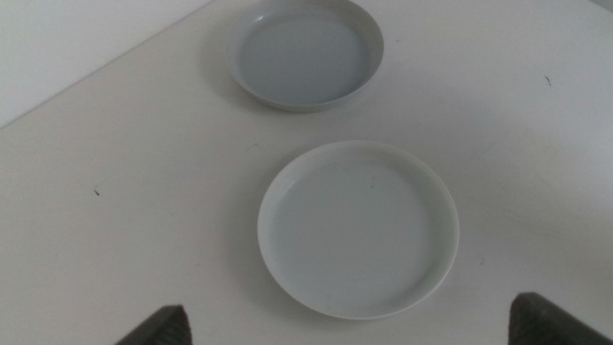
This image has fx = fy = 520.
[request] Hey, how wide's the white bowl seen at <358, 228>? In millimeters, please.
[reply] 187mm.
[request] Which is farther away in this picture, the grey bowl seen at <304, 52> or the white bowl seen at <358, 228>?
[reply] The grey bowl.
